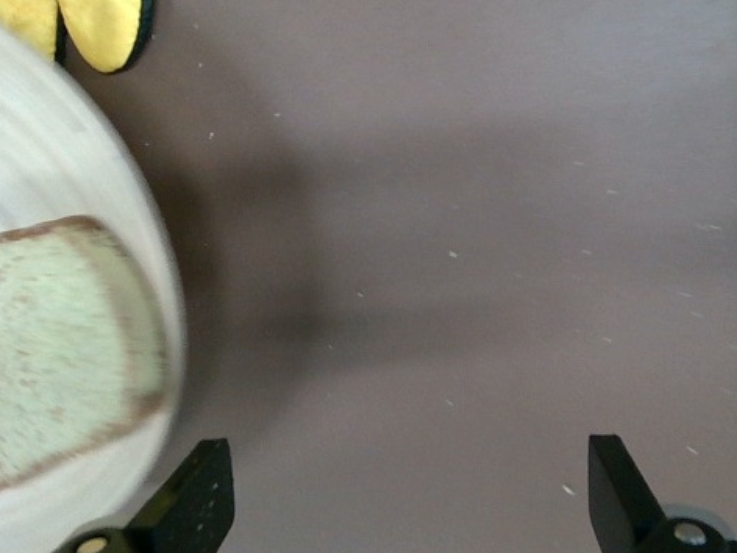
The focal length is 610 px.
Q: Pushing the plate seen at x=35, y=155 rightward: does that bring it nearer the image centre?
A: Yes.
Q: Suppose the planner flips the frame vertically. Which side, right or left, holds the plate seen at x=35, y=155?
A: Left.
